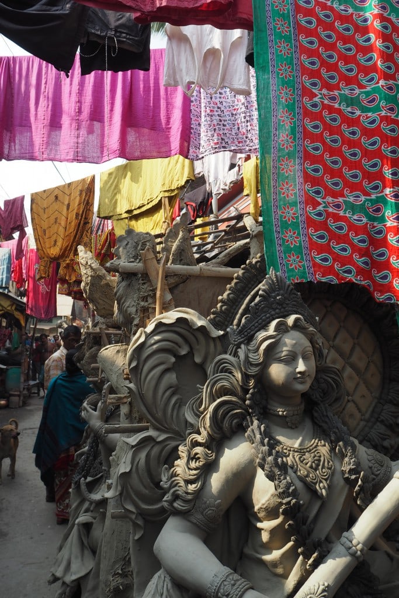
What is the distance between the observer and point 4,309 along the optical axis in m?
17.5

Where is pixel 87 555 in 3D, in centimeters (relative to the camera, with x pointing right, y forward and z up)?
(-84, 392, -191)

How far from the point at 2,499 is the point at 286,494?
601 centimetres

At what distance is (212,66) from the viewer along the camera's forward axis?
4.20 metres

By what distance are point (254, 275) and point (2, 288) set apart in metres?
15.1

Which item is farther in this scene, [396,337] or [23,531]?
[23,531]

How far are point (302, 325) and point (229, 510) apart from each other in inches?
32.3

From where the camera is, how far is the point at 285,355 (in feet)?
7.02

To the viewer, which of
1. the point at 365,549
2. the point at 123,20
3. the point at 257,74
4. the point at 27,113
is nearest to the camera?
the point at 365,549

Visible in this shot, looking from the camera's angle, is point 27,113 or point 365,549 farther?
point 27,113

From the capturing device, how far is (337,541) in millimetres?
2004

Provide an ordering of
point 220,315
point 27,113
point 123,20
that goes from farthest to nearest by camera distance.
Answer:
point 27,113, point 123,20, point 220,315

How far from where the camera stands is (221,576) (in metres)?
1.85

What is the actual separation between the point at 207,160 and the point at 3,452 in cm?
512

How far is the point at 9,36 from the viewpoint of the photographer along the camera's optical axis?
3.31m

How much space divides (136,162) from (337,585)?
640 centimetres

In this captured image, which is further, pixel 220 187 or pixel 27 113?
pixel 220 187

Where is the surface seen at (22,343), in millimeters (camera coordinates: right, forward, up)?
(-5274, 15664, -1314)

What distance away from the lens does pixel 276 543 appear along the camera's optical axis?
205cm

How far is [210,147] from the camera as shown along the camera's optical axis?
541 centimetres

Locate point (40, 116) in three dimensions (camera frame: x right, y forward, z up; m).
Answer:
(-1.68, 5.55, 1.93)

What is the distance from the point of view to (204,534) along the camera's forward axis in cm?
205

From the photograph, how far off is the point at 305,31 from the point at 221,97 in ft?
8.40
